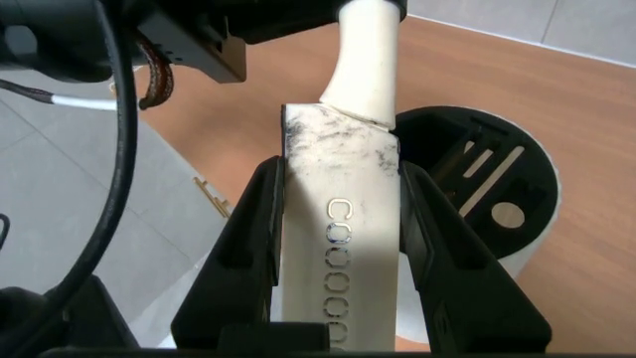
(1) Looking at this photo, what's the depth of the holder at (497,199)?
Solution: 217 millimetres
(2) Compared with the spot at (553,239), is the spot at (308,84) farther from the camera?
Solution: yes
(3) how far away is the spot at (166,195) from the camera in this shot
Solution: 1114 millimetres
